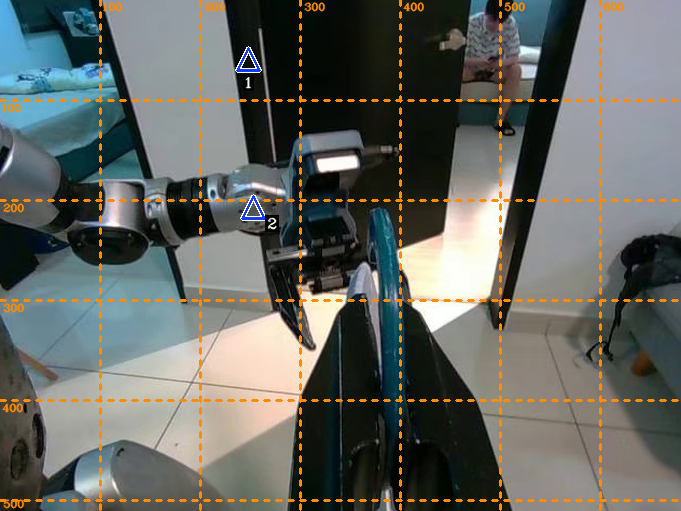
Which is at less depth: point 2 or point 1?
point 2
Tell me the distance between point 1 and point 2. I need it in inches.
33 in
